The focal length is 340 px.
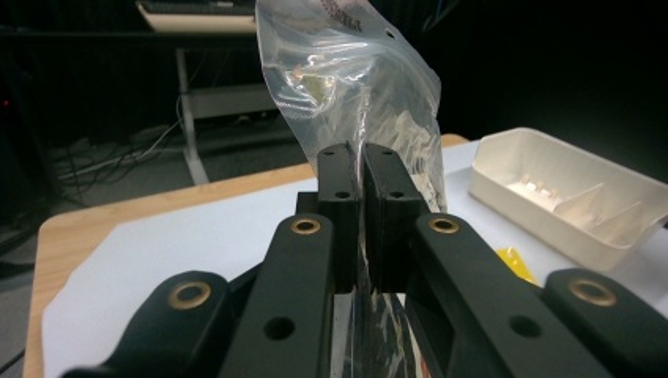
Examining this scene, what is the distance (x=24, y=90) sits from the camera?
1134 mm

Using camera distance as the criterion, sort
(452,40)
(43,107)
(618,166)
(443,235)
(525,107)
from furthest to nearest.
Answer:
1. (43,107)
2. (452,40)
3. (525,107)
4. (618,166)
5. (443,235)

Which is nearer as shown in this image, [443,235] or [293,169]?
[443,235]

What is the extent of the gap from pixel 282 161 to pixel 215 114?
0.437 metres

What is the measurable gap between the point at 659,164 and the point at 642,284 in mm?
547

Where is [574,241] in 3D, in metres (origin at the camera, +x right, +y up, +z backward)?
(0.305, -0.066, -0.430)

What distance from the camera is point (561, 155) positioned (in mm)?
543

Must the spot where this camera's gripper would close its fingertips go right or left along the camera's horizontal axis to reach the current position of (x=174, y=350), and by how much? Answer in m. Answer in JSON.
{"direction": "left", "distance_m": 0.028}

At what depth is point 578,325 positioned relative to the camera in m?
0.054

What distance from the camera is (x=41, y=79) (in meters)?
1.639

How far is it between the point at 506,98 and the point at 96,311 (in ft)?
4.395

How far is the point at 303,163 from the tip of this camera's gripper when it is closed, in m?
1.862

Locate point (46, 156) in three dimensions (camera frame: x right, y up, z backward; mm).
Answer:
(-1133, 130, -1337)

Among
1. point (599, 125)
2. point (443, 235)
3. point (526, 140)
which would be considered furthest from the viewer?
point (599, 125)

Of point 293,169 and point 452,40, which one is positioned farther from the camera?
point 452,40

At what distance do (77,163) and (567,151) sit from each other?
203.5 centimetres

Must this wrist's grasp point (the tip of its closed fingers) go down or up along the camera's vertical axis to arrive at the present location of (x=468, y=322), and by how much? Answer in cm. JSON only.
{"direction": "down", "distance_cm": 2.6}

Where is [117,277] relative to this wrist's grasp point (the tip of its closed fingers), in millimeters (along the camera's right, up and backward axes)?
(-230, -97, -245)

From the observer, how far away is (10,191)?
121.5 cm

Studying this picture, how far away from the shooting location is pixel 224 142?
2.066 meters

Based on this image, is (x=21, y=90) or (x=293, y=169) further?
(x=21, y=90)

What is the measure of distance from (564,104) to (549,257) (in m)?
0.770

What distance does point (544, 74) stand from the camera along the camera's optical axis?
42.06 inches

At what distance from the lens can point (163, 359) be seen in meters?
0.048

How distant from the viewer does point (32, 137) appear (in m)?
1.220

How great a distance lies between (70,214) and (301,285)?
1.724ft

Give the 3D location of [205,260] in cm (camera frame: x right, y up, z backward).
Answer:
(-14.5, -8.0, -38.6)
